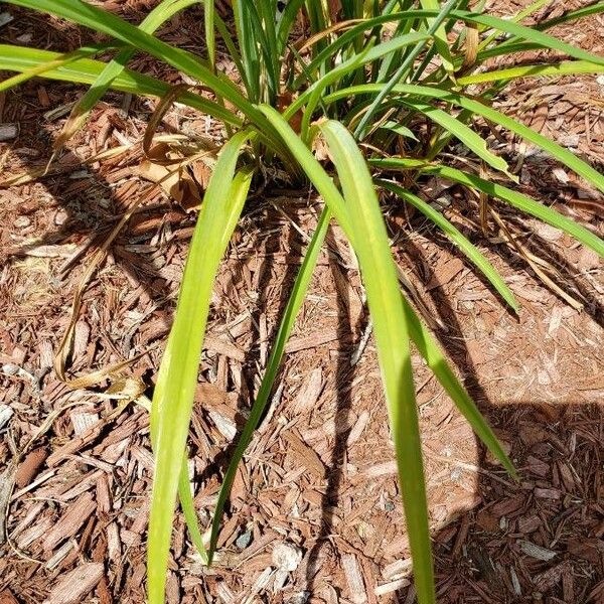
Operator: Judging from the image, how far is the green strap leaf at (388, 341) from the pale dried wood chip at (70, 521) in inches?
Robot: 12.4
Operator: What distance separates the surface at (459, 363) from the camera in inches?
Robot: 31.7
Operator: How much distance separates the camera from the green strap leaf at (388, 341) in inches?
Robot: 21.7
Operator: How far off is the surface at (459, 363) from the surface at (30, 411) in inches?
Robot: 13.2
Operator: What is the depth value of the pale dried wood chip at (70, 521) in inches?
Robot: 29.1
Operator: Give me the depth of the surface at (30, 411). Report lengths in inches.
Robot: 30.5
